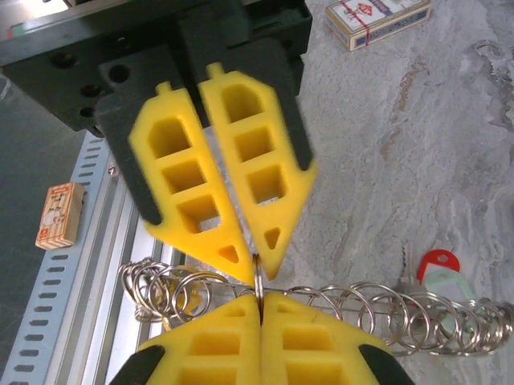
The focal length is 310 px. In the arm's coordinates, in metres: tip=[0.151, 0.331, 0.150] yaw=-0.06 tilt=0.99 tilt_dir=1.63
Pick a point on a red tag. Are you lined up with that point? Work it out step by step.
Red tag: at (438, 260)
Going straight down, the gripper lands at: (297, 348)
Gap right in the picture ≈ 0.098 m
Gap up in the picture ≈ 0.049 m
Picture right, in the arm's axes = (cos(yaw), sin(yaw)) = (cos(-0.06), sin(-0.06)) = (0.998, -0.060)
Picture up, in the arm's axes = (-sin(yaw), cos(yaw)) = (0.060, 0.998)
Move = gap right · picture right + gap up · picture up = 0.098 · (0.998, -0.060) + 0.049 · (0.060, 0.998) = (0.101, 0.043) m
New position = tip + move = (0.151, 0.331) + (0.101, 0.043) = (0.252, 0.374) m
Distance to move = √(0.101² + 0.043²) = 0.110 m
Lined up (within 0.02 m)? 0.110 ≥ 0.02, so no
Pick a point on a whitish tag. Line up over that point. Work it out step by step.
Whitish tag: at (447, 282)
Going straight down, the gripper lands at: (297, 348)
Gap right in the picture ≈ 0.099 m
Gap up in the picture ≈ 0.034 m
Picture right, in the arm's axes = (cos(yaw), sin(yaw)) = (cos(-0.06), sin(-0.06)) = (0.998, -0.060)
Picture up, in the arm's axes = (-sin(yaw), cos(yaw)) = (0.060, 0.998)
Move = gap right · picture right + gap up · picture up = 0.099 · (0.998, -0.060) + 0.034 · (0.060, 0.998) = (0.101, 0.028) m
New position = tip + move = (0.151, 0.331) + (0.101, 0.028) = (0.252, 0.359) m
Distance to move = √(0.101² + 0.028²) = 0.105 m
Lined up to begin with (within 0.02 m)? 0.105 ≥ 0.02, so no
